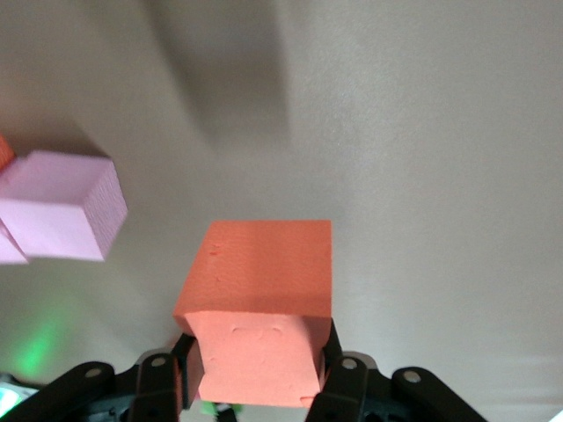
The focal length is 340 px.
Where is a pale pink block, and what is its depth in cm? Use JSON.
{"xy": [63, 208], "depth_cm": 23.6}
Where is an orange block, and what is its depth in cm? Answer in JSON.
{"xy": [252, 303], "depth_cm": 12.2}
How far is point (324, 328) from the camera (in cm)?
12.1
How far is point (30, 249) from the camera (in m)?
0.267
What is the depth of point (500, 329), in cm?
44.6
